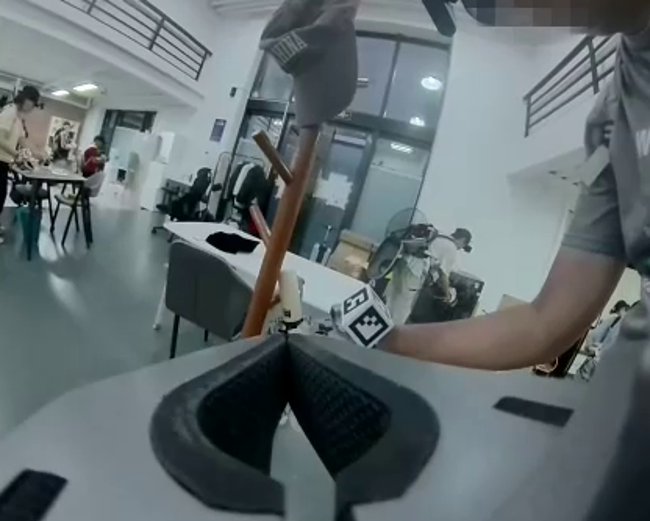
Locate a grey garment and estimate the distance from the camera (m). 314,36, 0.19 m
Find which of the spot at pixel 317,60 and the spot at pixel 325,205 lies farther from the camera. The spot at pixel 325,205 is more distant.
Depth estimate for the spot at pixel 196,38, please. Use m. The spot at pixel 196,38 sits about 2.79 m away.
